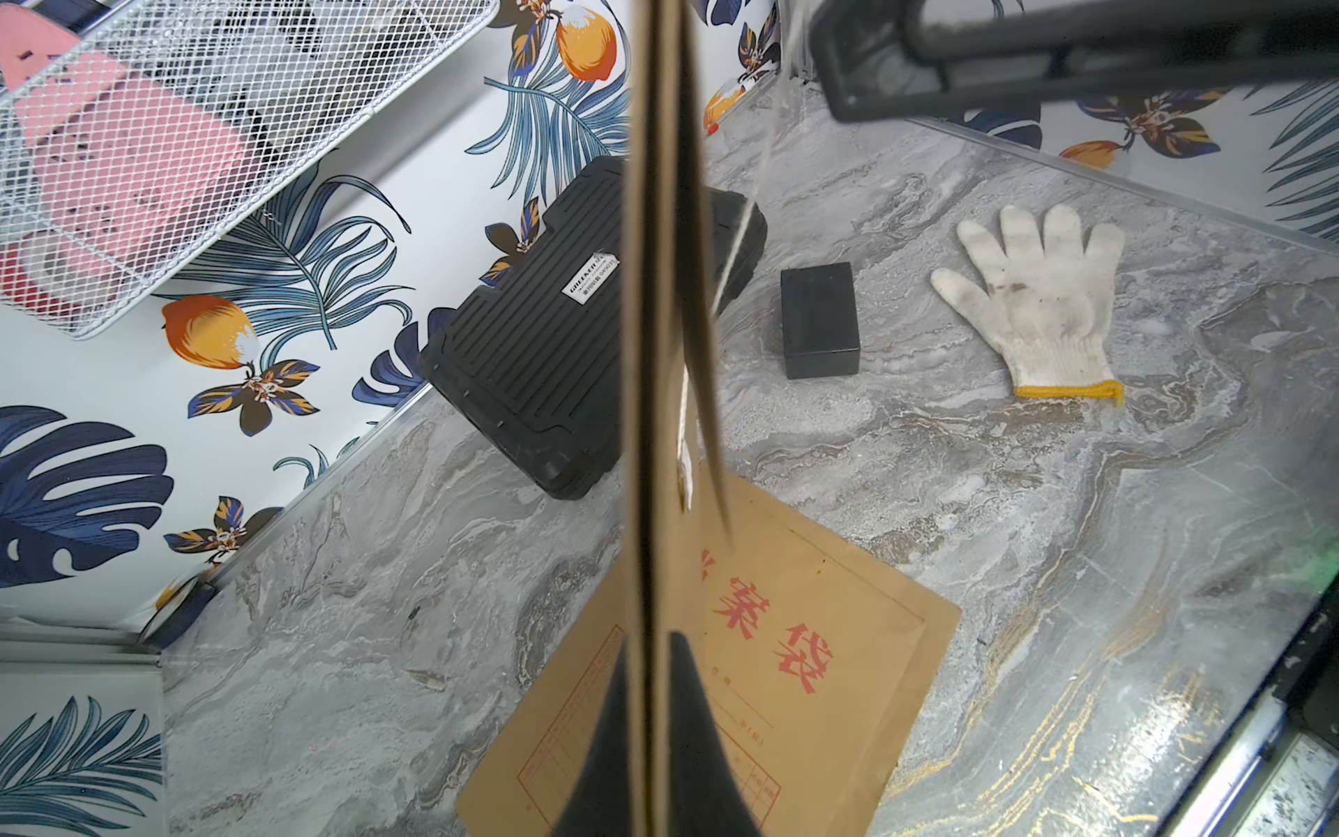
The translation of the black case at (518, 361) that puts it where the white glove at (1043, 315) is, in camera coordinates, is 504 mm right, 35 mm up and 69 mm back.
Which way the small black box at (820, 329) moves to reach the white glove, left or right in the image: right.
